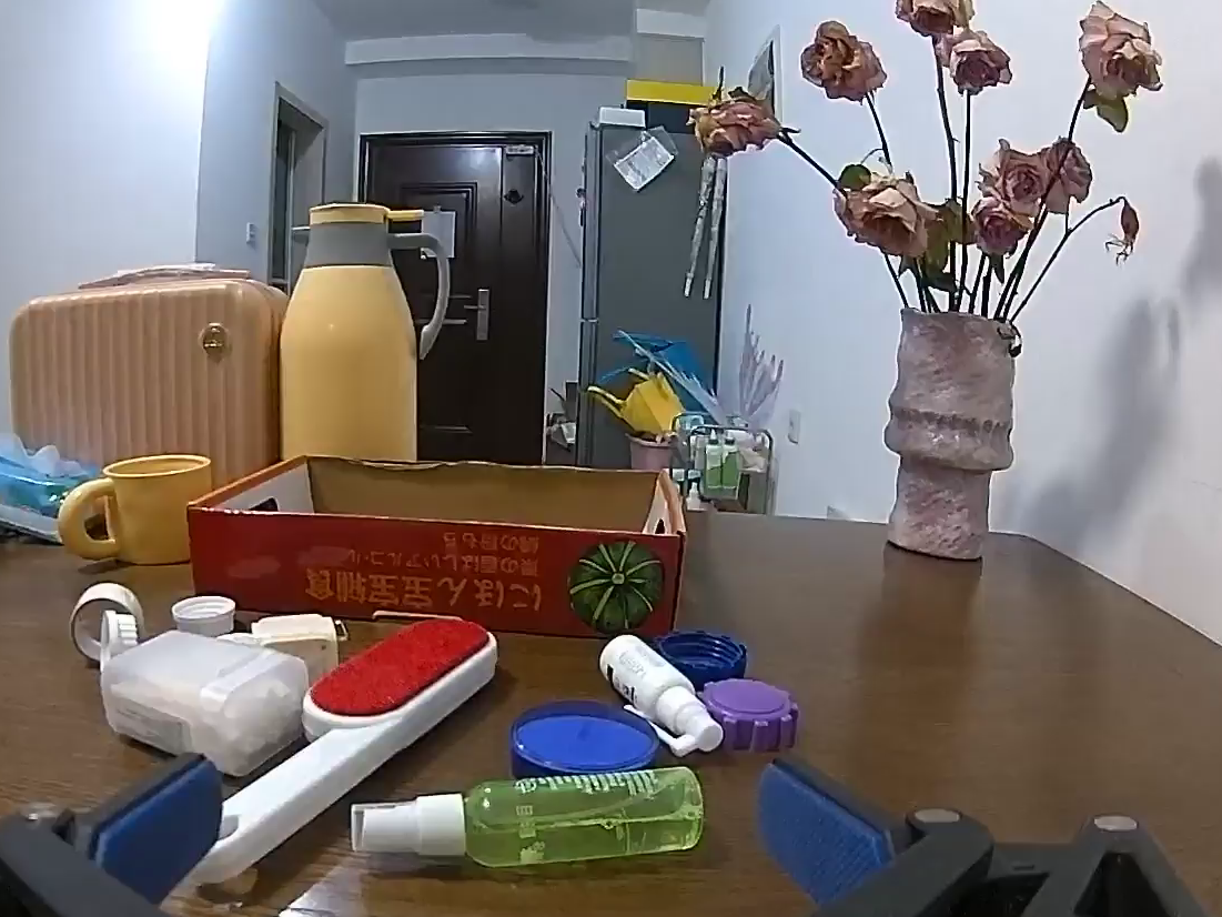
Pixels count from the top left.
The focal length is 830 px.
[request] Is the green spray bottle at a smaller or larger distance from the camera than the red cardboard box seen at column 518, row 551? Say closer or farther.
[reply] closer
[request] If someone slid the green spray bottle over to the red cardboard box seen at column 518, row 551, would it travel up or down in the frame?
[reply] up
